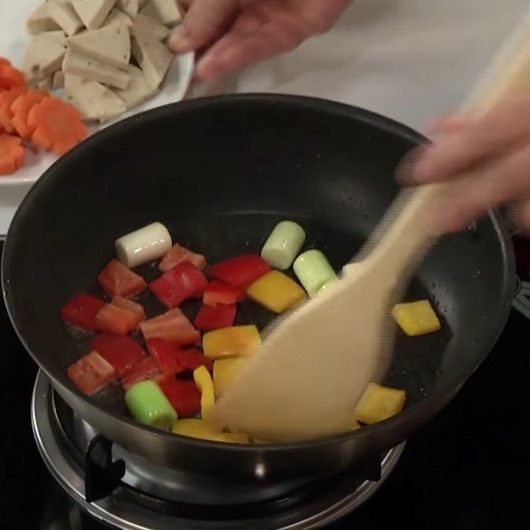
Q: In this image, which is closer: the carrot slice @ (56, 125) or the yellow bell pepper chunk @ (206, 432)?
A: yellow bell pepper chunk
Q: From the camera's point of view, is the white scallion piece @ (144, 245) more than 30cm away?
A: Yes
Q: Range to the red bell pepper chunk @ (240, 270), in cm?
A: 71.1
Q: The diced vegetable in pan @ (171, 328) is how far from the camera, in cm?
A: 68.0
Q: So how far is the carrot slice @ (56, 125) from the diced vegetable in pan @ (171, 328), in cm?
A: 13.8
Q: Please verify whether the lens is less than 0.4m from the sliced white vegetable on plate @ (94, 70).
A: No
